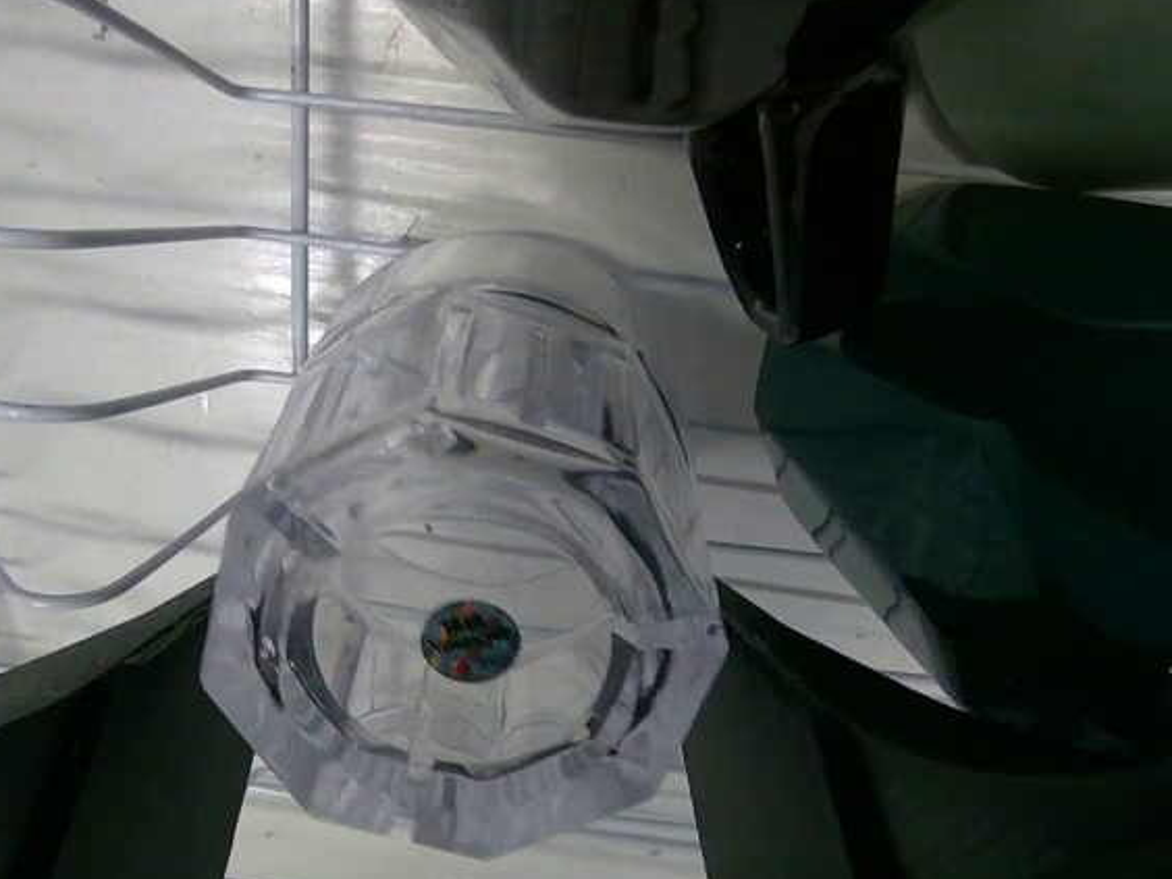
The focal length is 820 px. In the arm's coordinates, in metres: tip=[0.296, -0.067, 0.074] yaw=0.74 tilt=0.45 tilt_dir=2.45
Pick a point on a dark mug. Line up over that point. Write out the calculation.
Dark mug: at (778, 69)
Spot straight below the gripper: (471, 575)
Gap right in the image ≈ 0.034 m
Gap up in the image ≈ 0.082 m
Image right, in the arm's axes = (cos(yaw), sin(yaw)) = (cos(0.74), sin(0.74)) = (0.738, 0.674)
Image up, in the arm's axes = (-sin(yaw), cos(yaw)) = (-0.674, 0.738)
Move = gap right × image right + gap up × image up = 0.034 × (0.738, 0.674) + 0.082 × (-0.674, 0.738) = (-0.030, 0.083) m
Goal = tip + move = (0.296, -0.067) + (-0.030, 0.083) = (0.266, 0.016) m
Distance to move = √((-0.030)² + 0.083²) = 0.088 m
Lined up already (within 0.02 m)? 0.088 ≥ 0.02, so no
